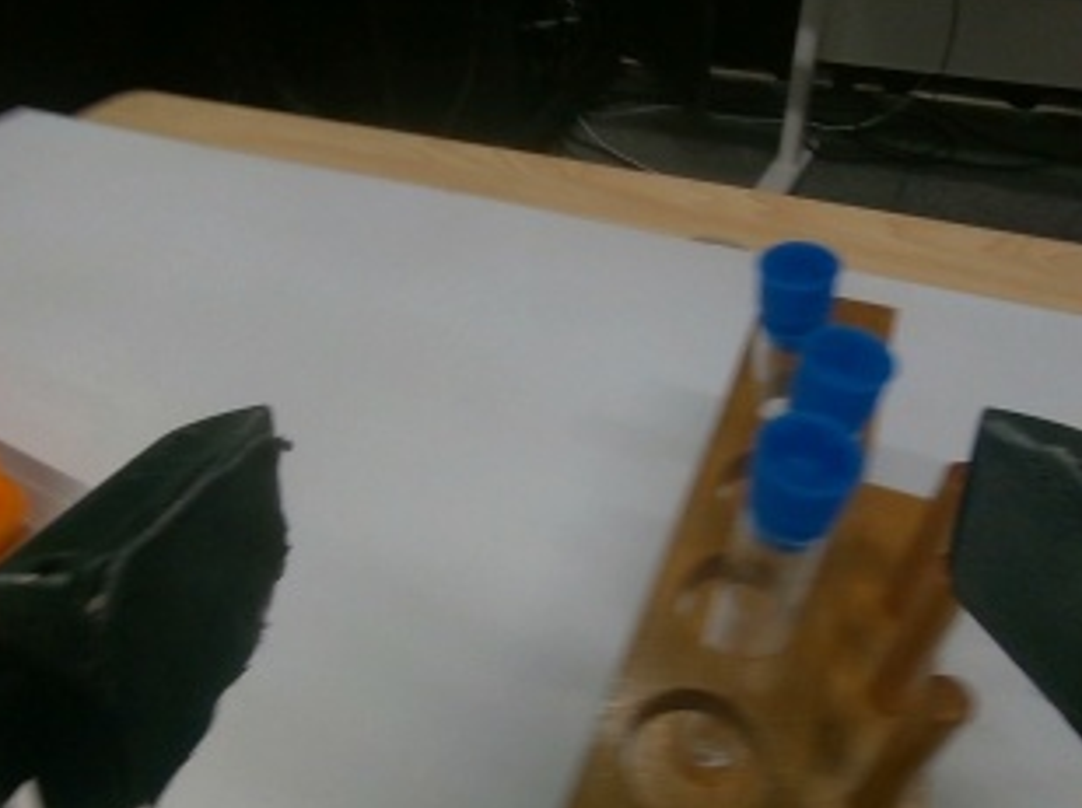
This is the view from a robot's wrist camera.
I'm curious how wide the blue cap at (803, 463) is.
=> About 0.6 in
So how long's the blue cap at (803, 463)?
=> About 0.8 in
